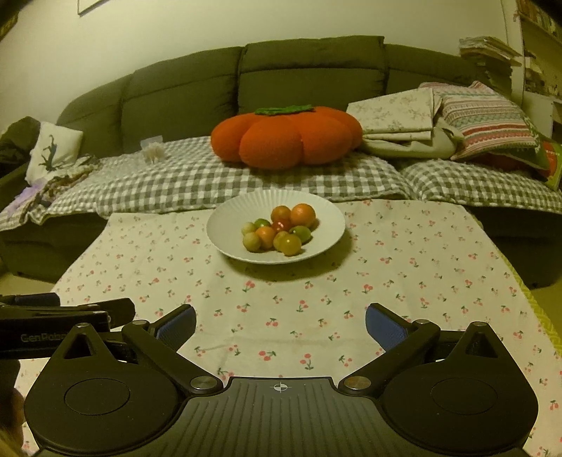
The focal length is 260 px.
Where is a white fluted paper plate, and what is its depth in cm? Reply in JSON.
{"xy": [227, 219], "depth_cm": 41.9}
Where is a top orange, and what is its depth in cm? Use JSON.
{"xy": [303, 214], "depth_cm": 39.1}
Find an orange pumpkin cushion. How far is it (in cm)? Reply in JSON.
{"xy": [280, 138], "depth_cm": 47.3}
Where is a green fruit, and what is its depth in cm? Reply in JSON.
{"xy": [303, 232], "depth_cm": 37.2}
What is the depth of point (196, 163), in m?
0.583
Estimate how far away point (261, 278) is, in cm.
34.1
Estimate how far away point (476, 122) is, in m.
0.494
